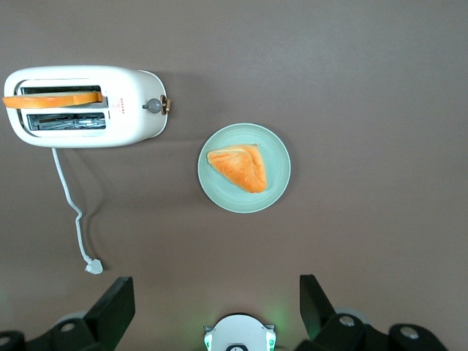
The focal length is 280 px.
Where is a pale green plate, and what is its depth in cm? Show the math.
Position in the image: (278, 190)
Edge pixels: (197, 168), (290, 168)
Apparent span = 290 − 197 = 93 px
Physical span ≈ 20.1 cm
Depth = focal length × physical span ÷ apparent span = 280 × 20.1 ÷ 93 = 60.5 cm
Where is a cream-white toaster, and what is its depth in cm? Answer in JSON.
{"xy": [88, 106], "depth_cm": 44.8}
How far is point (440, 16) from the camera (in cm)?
53.5
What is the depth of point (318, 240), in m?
0.668
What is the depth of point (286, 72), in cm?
57.0
